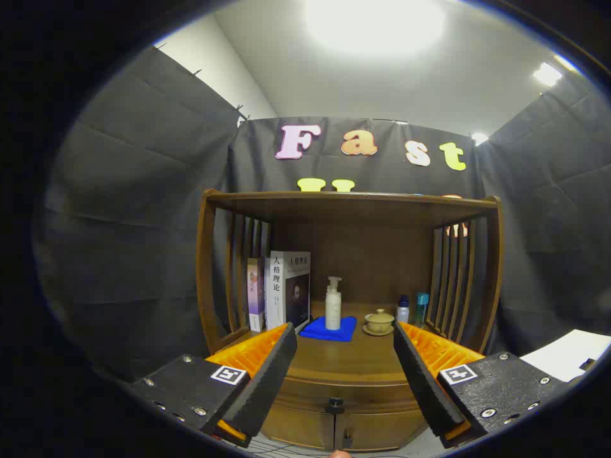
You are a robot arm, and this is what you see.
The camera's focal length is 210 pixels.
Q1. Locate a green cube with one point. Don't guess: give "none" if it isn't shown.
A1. none

Q2. I want to know how far the surface at column 245, row 247 is from the camera. Answer in centimetres.
A2. 53.6 cm.

